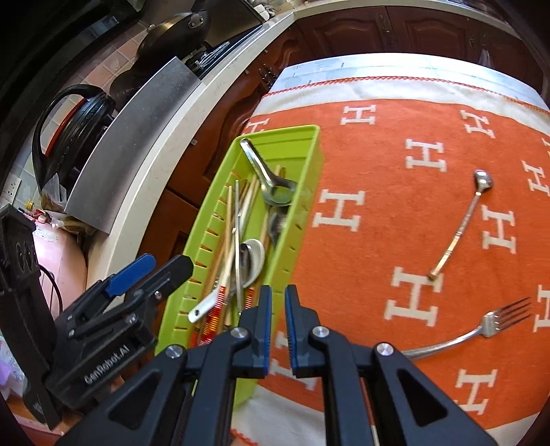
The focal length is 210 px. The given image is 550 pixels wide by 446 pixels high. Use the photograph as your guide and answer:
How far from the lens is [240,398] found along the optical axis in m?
0.148

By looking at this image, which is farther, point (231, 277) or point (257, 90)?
point (257, 90)

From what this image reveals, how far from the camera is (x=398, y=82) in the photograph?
21.9 cm

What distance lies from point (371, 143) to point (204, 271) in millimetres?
247

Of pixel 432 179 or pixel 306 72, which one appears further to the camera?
pixel 306 72

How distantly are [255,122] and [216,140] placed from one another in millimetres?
89

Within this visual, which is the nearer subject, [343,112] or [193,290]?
[193,290]

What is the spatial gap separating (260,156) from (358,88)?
0.203 metres

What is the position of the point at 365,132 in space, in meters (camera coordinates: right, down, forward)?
(0.110, -0.127, 0.218)

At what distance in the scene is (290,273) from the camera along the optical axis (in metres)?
0.192

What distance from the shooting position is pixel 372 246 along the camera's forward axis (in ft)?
0.565

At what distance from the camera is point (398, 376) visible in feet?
0.173

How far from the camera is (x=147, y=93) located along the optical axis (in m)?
0.250

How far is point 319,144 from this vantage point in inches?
7.91

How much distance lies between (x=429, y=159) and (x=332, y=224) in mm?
133

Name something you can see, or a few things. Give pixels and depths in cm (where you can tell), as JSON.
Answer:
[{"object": "orange cloth", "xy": [395, 164], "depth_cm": 18.6}, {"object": "fork", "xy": [481, 329]}, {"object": "white ceramic spoon", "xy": [254, 260], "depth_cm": 19.9}, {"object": "green tray", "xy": [309, 191], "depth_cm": 19.8}, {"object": "slim long-handled spoon", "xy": [461, 230]}]

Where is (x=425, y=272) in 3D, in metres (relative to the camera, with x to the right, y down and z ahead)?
(0.125, 0.030, 0.141)

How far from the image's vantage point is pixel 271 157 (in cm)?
26.4
